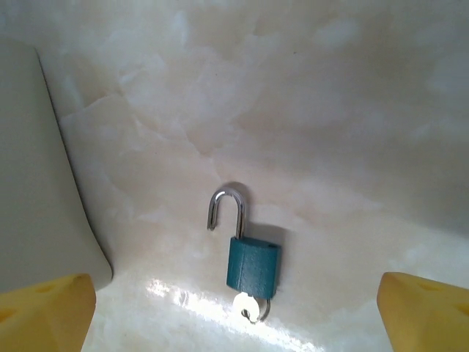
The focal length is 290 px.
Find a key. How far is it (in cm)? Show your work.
Location: (249, 306)
Edge pixels: (235, 296), (259, 316)
Size in pixels = √((259 − 235)² + (316 − 296)²) = 31 px
Physical size ≈ 1.5 cm
Depth = focal length × physical size ÷ size in pixels = 290 × 1.5 ÷ 31 = 14.0 cm
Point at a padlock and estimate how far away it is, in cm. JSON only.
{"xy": [253, 268], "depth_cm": 13.4}
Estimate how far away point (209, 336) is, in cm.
15.7
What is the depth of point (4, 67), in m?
0.165
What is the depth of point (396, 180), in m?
0.119
